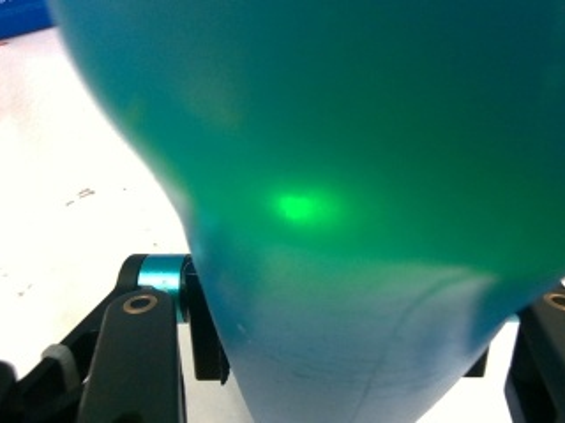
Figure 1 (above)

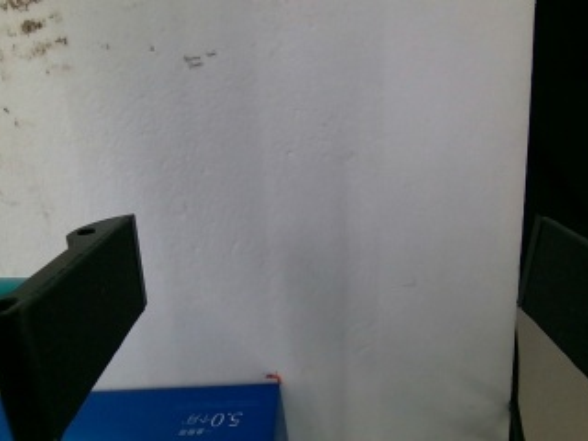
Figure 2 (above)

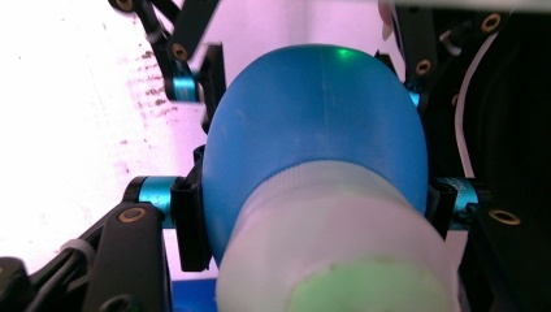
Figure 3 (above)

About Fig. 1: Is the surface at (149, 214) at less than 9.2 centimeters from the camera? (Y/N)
N.
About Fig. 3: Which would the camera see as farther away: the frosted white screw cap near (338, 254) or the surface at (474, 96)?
The surface at (474, 96).
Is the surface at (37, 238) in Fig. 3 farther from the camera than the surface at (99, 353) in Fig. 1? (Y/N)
Y.
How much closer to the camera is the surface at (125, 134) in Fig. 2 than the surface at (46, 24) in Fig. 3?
5.5 centimeters.
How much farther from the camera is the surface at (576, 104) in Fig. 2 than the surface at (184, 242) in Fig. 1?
8.1 centimeters.
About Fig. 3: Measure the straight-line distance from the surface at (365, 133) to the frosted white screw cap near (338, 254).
Roughly 4.4 centimeters.
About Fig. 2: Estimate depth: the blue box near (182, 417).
Roughly 22.9 centimeters.
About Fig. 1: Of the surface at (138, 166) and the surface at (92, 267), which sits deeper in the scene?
The surface at (138, 166).
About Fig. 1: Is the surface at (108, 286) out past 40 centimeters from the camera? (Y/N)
N.
